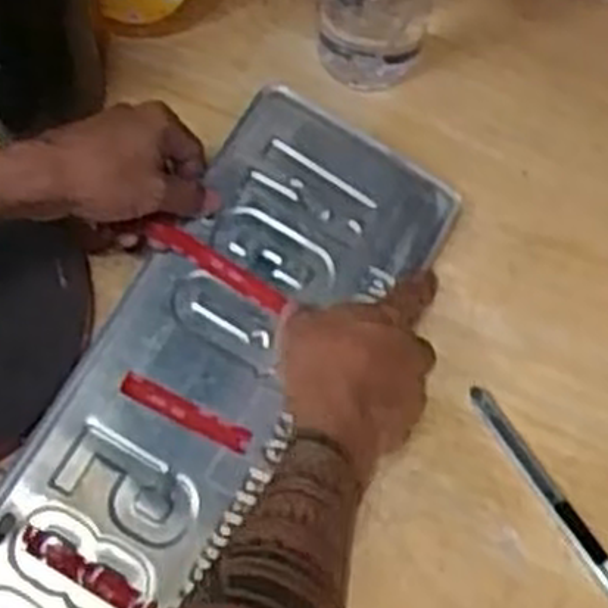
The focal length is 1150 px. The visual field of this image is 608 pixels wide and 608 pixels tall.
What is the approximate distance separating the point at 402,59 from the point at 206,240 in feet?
0.60

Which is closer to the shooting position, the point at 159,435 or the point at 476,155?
the point at 159,435

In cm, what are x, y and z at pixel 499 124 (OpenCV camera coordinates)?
(12.2, -11.2, 72.3)

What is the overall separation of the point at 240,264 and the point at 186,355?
60 millimetres

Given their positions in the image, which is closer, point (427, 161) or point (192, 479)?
point (192, 479)

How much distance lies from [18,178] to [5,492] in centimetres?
16.7

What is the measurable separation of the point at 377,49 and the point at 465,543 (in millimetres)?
303

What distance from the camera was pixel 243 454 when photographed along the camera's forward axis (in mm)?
615

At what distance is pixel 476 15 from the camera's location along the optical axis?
75.8cm

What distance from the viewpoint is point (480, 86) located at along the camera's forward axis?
73.4cm

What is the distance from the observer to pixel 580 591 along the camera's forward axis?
612 mm

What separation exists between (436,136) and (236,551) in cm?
34.8

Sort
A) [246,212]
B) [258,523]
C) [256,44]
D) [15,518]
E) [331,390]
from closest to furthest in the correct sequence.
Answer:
[258,523], [331,390], [15,518], [246,212], [256,44]

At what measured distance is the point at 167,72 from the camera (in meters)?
0.72

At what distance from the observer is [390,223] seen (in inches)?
26.38

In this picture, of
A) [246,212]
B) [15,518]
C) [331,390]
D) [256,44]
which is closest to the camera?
[331,390]

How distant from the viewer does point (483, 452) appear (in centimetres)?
63.9

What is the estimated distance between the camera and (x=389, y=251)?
26.14 inches

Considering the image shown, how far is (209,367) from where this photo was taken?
2.064 ft

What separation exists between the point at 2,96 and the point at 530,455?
35.2 centimetres

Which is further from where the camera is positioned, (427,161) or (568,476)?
(427,161)

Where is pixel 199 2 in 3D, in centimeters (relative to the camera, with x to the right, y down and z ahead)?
(-6.7, -19.4, 73.0)

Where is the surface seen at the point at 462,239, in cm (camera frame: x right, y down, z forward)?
(9.4, -3.9, 68.9)
